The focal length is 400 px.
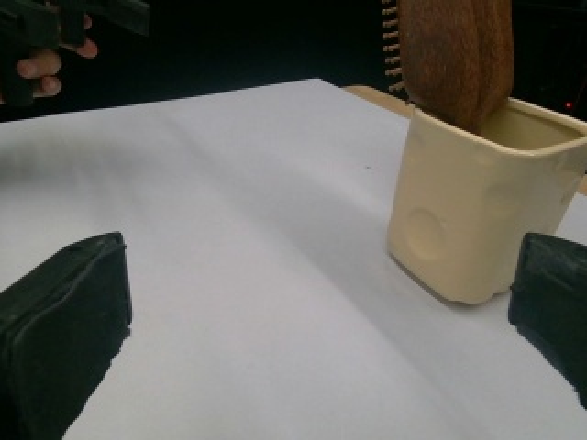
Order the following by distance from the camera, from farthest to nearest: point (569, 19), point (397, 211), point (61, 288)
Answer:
point (569, 19) → point (397, 211) → point (61, 288)

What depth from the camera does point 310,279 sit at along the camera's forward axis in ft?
0.900

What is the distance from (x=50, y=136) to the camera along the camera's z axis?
1.475 ft

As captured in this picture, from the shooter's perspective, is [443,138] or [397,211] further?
[397,211]

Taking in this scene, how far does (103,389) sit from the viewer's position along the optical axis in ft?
0.659

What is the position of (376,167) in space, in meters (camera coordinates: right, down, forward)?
(0.087, -0.055, 0.418)

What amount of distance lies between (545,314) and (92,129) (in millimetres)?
508

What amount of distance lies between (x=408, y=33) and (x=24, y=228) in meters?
0.311

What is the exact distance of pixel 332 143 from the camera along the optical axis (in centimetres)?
46.5

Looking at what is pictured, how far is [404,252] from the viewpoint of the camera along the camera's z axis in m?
0.272

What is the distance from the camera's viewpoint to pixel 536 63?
4.563 ft

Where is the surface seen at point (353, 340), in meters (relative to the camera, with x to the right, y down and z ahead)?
(0.034, 0.070, 0.232)

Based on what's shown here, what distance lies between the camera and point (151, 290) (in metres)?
0.260

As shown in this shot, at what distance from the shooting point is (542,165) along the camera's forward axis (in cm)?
19.7

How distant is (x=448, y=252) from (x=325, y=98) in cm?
42.2

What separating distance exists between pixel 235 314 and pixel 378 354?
88 millimetres

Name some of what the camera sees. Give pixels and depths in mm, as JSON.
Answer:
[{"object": "brown hairbrush", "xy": [454, 55], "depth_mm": 219}, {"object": "cream cup", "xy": [485, 200], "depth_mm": 209}]

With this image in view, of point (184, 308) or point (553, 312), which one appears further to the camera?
point (184, 308)
